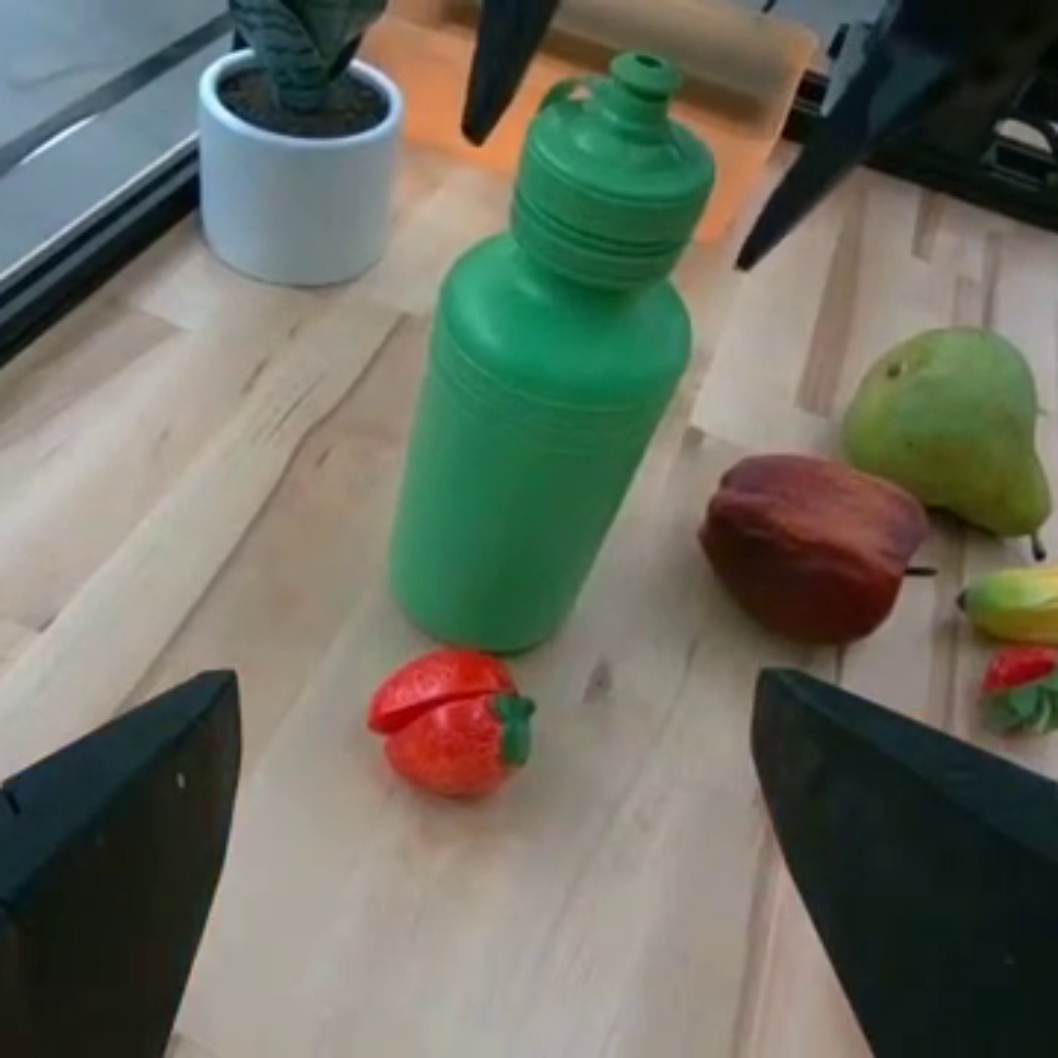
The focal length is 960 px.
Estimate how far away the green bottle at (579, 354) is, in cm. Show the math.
Real size ≈ 6.7 cm
Edges: (436, 326), (681, 375)
Size in the image = √((681 − 436)² + (375 − 326)²) = 250 px
Depth = focal length × real size ÷ size in the image = 960 × 6.7 ÷ 250 = 25.7 cm
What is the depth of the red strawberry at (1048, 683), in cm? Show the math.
Real size ≈ 3.0 cm
Edges: (1042, 732), (1053, 650)
Size in the image = √((1053 − 1042)² + (732 − 650)²) = 83 px
Depth = focal length × real size ÷ size in the image = 960 × 3.0 ÷ 83 = 34.7 cm
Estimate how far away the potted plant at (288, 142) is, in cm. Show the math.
Real size ≈ 8.8 cm
Edges: (201, 142), (398, 142)
Size in the image = 398 − 201 = 197 px
Depth = focal length × real size ÷ size in the image = 960 × 8.8 ÷ 197 = 42.9 cm
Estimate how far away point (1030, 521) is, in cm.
40.8
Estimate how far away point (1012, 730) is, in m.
0.36
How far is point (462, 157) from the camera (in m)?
0.56
